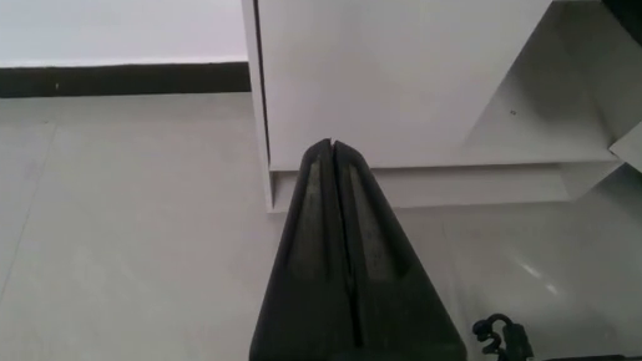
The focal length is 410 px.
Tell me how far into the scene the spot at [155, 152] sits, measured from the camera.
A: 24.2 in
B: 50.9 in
A
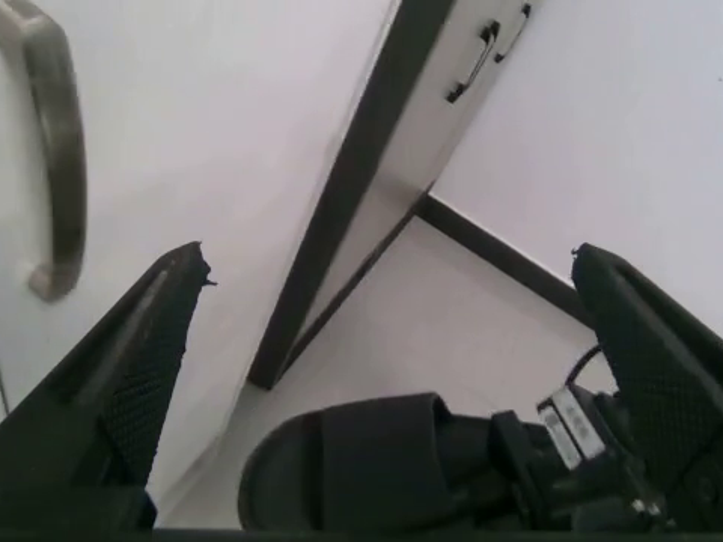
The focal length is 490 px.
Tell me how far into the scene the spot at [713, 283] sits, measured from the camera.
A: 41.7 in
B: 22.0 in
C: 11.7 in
A
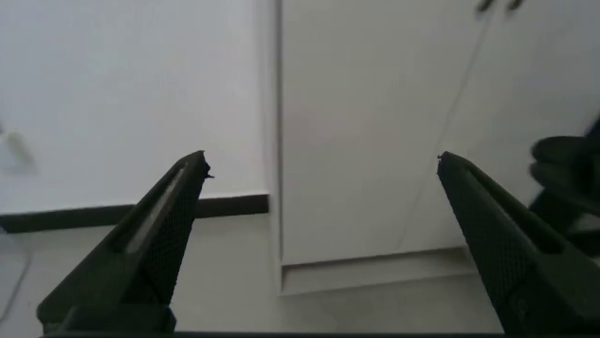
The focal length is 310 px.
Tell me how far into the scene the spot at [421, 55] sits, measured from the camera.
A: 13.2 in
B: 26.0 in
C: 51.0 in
A
